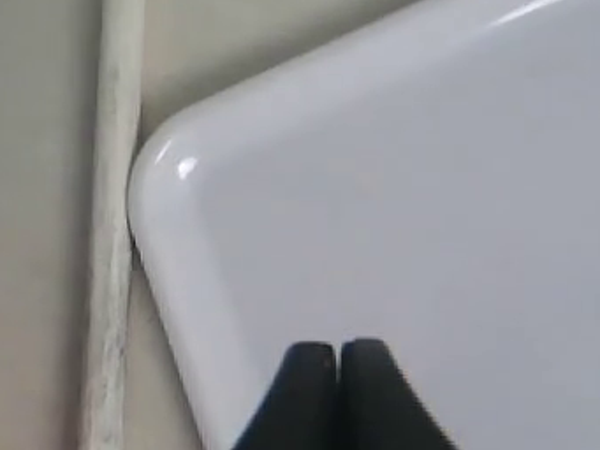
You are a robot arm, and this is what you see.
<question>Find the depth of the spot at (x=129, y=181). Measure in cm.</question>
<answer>28.2</answer>
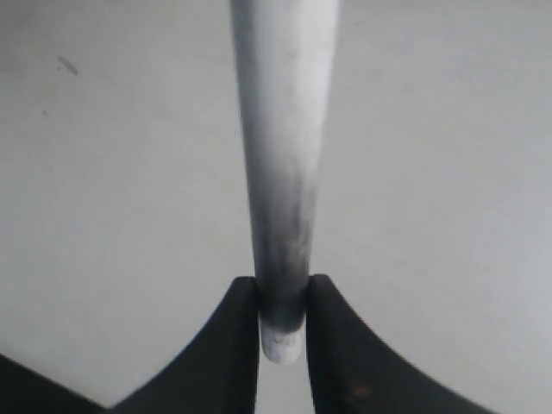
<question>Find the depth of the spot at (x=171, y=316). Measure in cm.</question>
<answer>29.0</answer>
